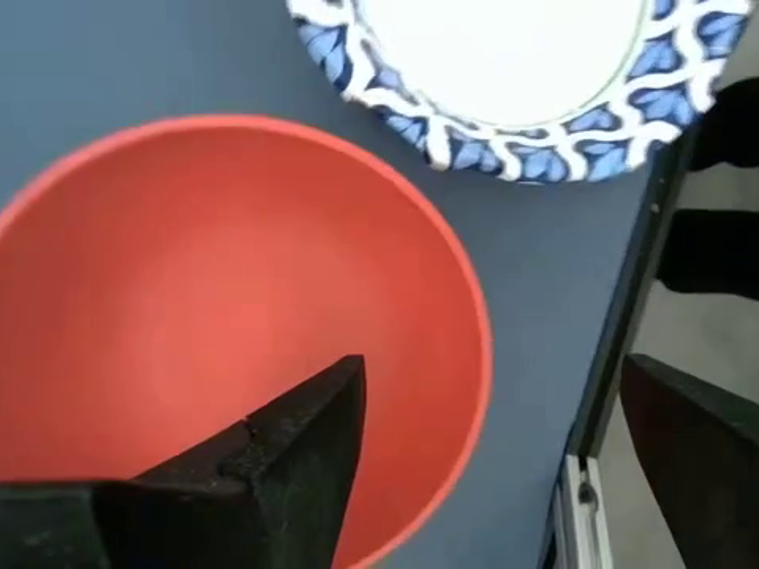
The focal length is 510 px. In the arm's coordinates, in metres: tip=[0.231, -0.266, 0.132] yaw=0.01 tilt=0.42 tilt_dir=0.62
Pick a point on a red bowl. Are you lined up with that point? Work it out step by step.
Red bowl: at (209, 318)
Where the gripper would land: (374, 301)
Offset right in the image ≈ -0.070 m
Offset up in the image ≈ -0.005 m
Image right, in the arm's axes = (cos(yaw), sin(yaw)) = (cos(0.01), sin(0.01)) = (1.000, 0.010)
Image up, in the arm's axes = (-sin(yaw), cos(yaw)) = (-0.010, 1.000)
Move = offset right × image right + offset up × image up = -0.070 × (1.000, 0.010) + (-0.005) × (-0.010, 1.000) = (-0.070, -0.006) m
New position = tip + move = (0.231, -0.266) + (-0.070, -0.006) = (0.161, -0.272) m
Length of the move = √((-0.070)² + (-0.006)²) = 0.070 m
Lined up (within 0.02 m)? 0.070 ≥ 0.02, so no
